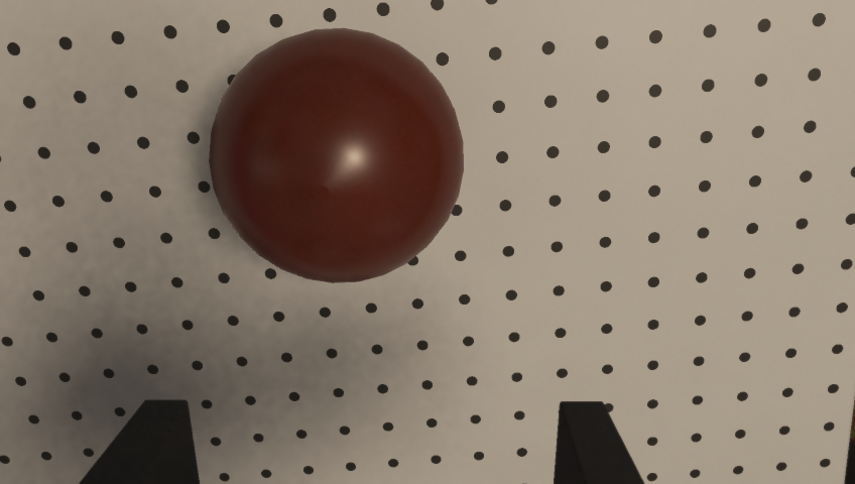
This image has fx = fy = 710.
I wonder which is closer to the gripper fingertips, the spot at (100,32) or the ball at pixel (336,155).
=> the ball at pixel (336,155)
How far does the hand need to go straight ahead to be even with the spot at (756,455)? Use millimeters.
=> 119 millimetres
Which way, up or down in the wrist camera picture, should the jaws move so they point straight at the spot at (649,471)?
=> down
The spot at (649,471): still ahead of the fingertips after they advance 300 millimetres in the direction they face? (yes/no)
=> no
To aim straight at the spot at (756,455), how far up or down in the gripper frame should the gripper travel? Use millimeters.
=> down 92 millimetres
